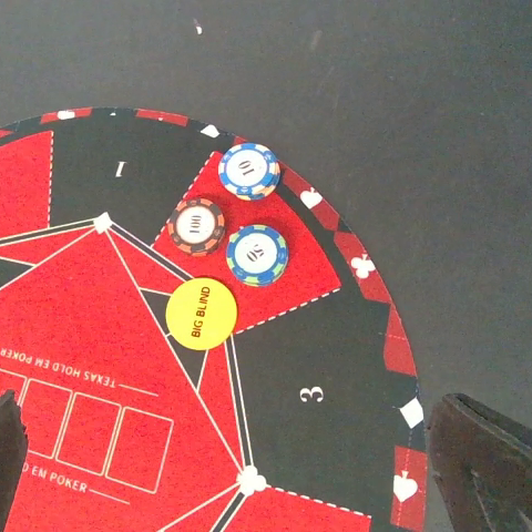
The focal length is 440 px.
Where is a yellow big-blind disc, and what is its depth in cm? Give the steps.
Position in the image: (202, 310)
Edge pixels: (201, 278), (201, 349)
Span in the image = 349 - 278 = 71 px
True span ≈ 4.8 cm
Depth = focal length × true span / span in the image = 440 × 4.8 / 71 = 29.7 cm
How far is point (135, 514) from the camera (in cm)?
26.9
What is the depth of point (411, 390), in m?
0.26
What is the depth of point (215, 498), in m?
0.26
